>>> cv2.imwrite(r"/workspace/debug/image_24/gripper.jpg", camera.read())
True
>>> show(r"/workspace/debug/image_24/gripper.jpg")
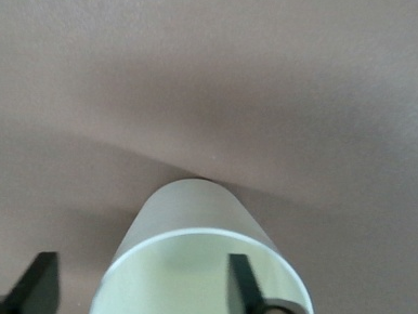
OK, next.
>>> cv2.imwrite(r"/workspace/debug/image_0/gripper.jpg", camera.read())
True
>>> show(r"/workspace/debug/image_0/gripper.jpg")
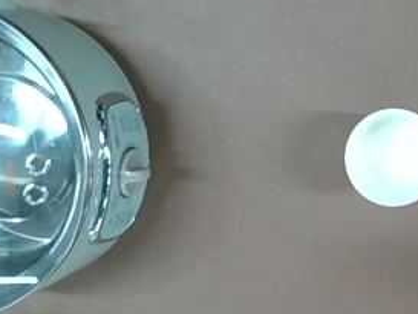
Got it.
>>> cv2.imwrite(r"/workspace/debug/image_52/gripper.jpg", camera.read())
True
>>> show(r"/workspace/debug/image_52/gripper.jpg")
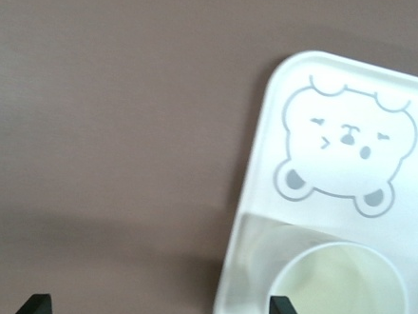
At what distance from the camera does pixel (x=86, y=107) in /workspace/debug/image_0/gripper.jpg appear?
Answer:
461 millimetres
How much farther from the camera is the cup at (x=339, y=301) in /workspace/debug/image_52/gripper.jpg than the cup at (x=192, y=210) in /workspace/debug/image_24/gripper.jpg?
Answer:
110 millimetres
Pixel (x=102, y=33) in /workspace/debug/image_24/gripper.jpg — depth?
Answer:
194 millimetres
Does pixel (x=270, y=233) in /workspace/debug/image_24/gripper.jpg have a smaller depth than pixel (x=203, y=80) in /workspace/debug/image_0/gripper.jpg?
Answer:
yes
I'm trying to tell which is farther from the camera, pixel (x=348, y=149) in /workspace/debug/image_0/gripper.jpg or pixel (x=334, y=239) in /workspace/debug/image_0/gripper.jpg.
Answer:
pixel (x=334, y=239) in /workspace/debug/image_0/gripper.jpg
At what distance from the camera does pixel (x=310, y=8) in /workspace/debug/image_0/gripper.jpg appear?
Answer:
532 millimetres
